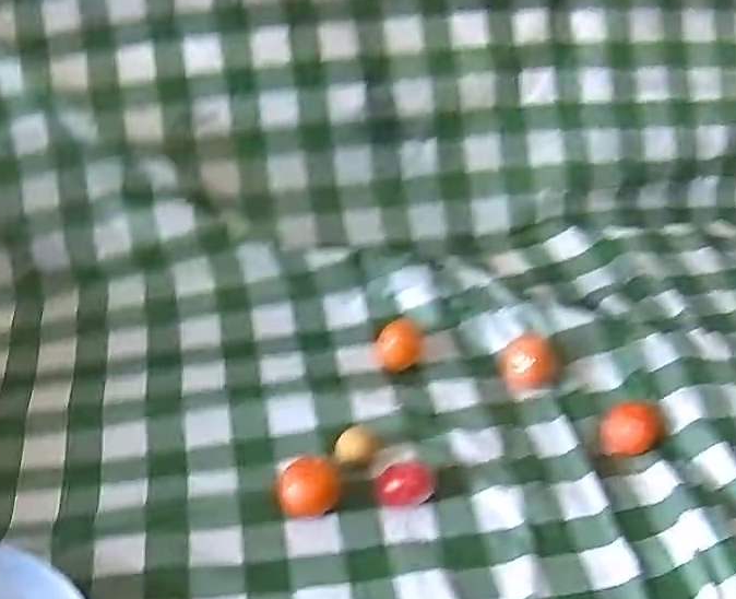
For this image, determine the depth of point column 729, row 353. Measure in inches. 24.1 in
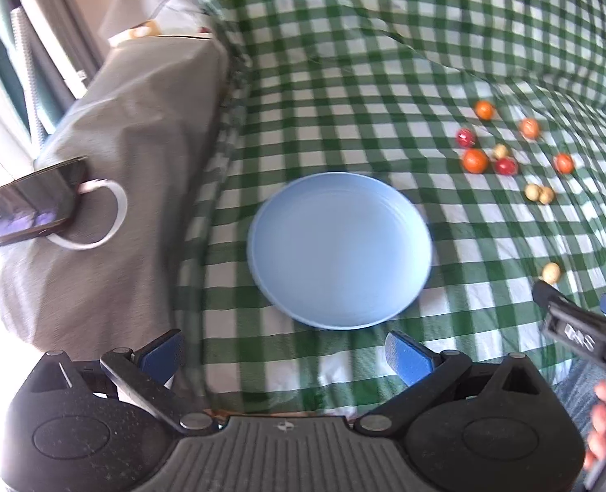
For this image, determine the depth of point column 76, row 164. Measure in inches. 8.5 in
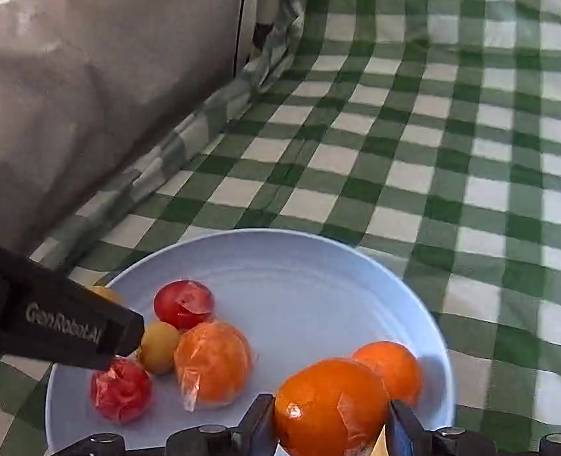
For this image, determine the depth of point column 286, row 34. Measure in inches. 19.9 in
